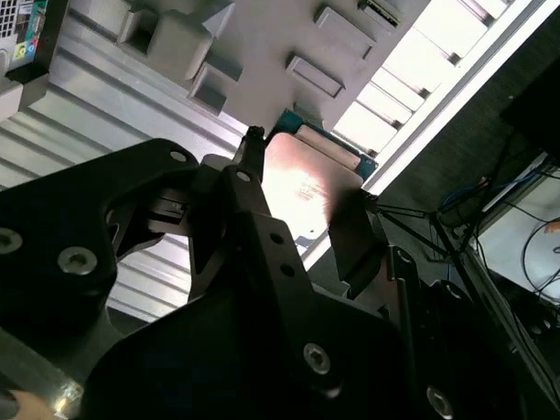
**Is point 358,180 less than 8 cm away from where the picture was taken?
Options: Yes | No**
No

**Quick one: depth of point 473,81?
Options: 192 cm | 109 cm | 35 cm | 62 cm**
35 cm

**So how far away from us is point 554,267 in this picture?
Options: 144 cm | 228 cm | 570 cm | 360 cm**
144 cm

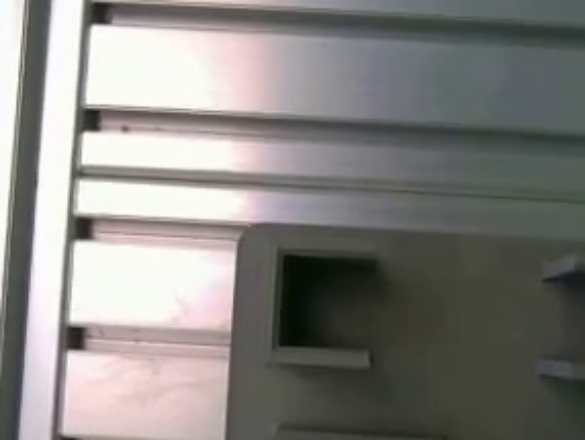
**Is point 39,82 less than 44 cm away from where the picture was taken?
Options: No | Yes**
Yes

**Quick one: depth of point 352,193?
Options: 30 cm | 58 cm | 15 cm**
30 cm

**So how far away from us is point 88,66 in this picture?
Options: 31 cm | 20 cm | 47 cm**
31 cm

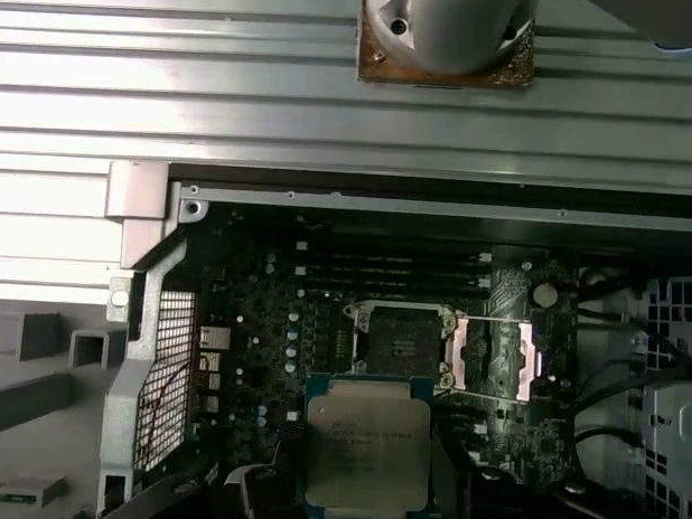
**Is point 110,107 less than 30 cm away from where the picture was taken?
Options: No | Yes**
No

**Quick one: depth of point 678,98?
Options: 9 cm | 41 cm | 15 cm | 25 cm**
41 cm

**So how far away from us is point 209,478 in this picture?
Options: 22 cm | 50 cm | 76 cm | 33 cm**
33 cm

